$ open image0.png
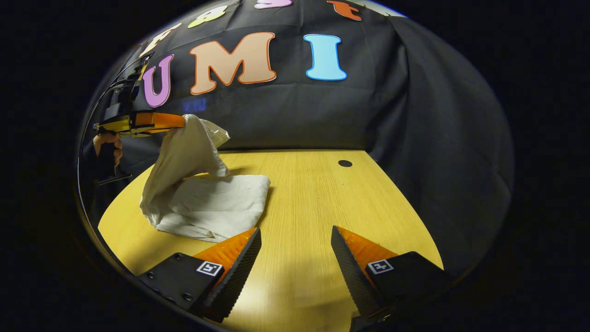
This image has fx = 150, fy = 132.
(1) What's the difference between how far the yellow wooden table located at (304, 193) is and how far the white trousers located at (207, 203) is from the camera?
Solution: about 0.093 metres
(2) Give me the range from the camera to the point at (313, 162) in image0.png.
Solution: about 0.574 metres
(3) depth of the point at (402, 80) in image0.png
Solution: about 0.411 metres
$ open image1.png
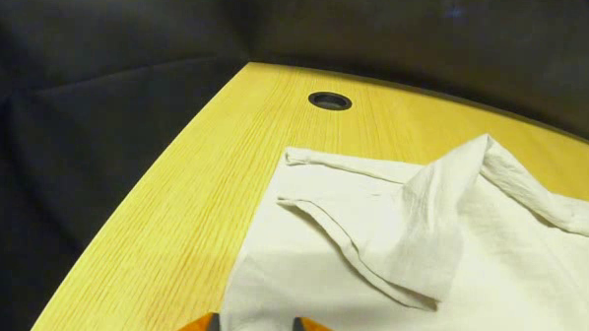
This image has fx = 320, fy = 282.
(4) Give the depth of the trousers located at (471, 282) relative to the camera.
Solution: about 0.151 metres
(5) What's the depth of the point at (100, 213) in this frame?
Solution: about 0.587 metres
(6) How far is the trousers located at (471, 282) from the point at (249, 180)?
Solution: about 0.168 metres
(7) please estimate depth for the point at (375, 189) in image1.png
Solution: about 0.229 metres
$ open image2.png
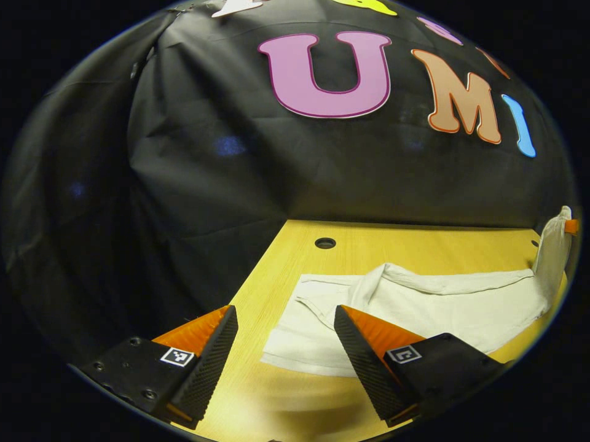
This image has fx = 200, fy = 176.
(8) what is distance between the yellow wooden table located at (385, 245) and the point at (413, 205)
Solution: about 0.170 metres
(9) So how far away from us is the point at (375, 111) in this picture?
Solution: about 0.363 metres
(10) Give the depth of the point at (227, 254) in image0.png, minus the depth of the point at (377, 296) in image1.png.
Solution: -0.058 metres
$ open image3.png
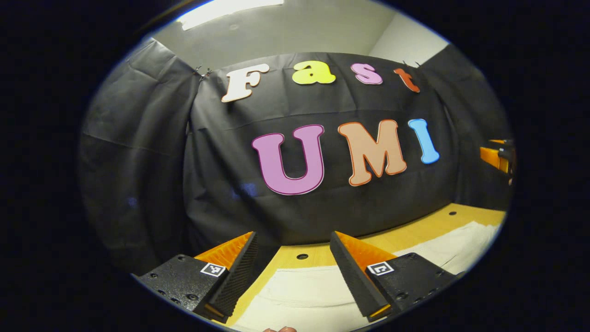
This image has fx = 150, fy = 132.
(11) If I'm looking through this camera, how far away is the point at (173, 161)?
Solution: about 0.606 metres
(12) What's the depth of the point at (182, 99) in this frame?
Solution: about 0.651 metres
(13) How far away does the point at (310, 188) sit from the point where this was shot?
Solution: about 0.653 metres
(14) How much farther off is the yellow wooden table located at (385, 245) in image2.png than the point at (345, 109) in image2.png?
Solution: about 0.067 metres
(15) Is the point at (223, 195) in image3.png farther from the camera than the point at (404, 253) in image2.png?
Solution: yes
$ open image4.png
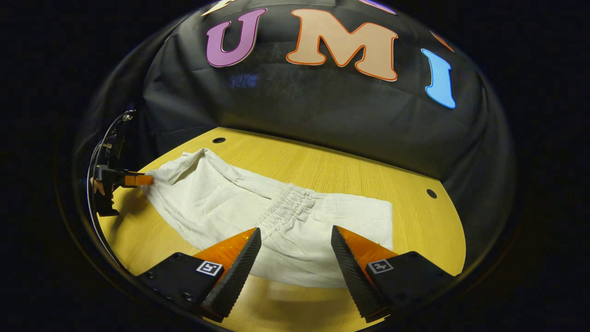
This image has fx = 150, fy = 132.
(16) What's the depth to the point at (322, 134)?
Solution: about 0.538 metres
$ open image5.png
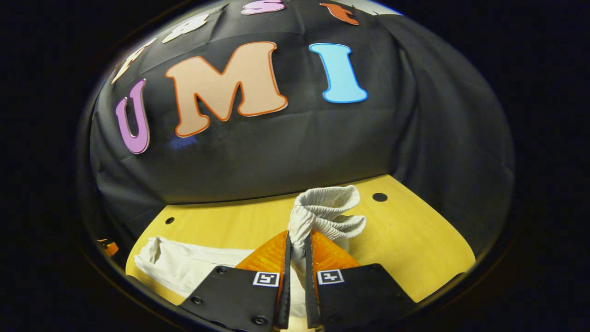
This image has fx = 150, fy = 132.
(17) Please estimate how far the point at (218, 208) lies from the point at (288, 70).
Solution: about 0.508 metres
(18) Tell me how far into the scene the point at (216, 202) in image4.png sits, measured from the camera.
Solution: about 0.278 metres
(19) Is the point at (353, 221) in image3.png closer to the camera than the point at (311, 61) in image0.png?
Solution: no
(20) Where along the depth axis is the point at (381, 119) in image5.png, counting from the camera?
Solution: about 0.386 metres
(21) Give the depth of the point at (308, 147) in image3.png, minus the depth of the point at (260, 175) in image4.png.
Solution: 0.279 metres
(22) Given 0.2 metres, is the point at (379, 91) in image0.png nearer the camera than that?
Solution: no
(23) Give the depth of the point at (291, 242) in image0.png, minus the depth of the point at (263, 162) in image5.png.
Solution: -0.127 metres
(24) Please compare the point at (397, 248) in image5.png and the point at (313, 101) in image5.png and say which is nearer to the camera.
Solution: the point at (397, 248) in image5.png
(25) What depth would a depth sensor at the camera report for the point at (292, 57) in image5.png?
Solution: about 0.266 metres
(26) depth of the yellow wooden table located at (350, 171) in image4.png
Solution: about 0.468 metres
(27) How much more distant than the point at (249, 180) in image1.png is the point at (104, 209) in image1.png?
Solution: about 0.359 metres
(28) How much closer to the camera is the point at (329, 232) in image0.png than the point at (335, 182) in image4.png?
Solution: 0.121 metres
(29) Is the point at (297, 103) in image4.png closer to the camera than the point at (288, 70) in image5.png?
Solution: no
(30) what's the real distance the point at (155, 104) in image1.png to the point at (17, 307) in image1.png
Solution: about 0.593 metres
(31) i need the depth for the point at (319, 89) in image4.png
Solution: about 0.425 metres
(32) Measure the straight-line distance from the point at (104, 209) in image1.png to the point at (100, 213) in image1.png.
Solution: about 0.018 metres
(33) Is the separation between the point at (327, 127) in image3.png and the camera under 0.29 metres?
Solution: no
